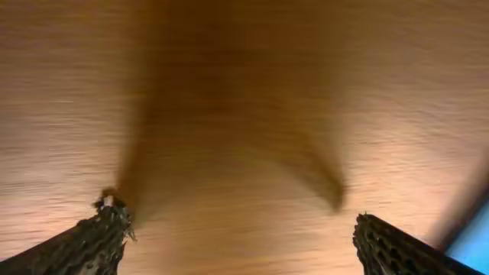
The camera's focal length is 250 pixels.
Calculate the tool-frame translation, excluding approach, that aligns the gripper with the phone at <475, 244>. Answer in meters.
0.110 m right, 0.025 m down.
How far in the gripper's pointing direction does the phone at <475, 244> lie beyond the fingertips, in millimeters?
About 12 mm.
